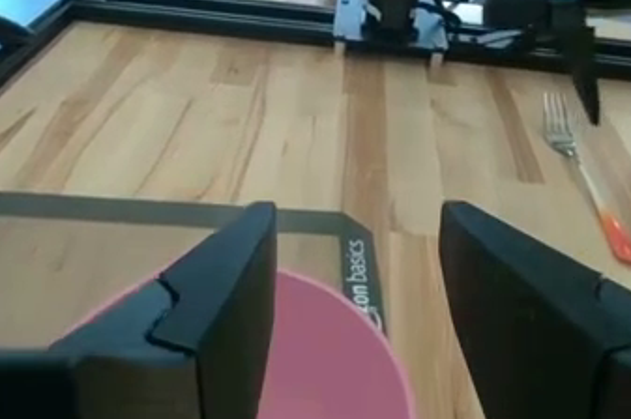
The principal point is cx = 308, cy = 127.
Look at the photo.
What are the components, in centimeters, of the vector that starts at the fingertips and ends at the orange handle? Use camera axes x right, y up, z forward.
(22.2, -7.2, 32.9)

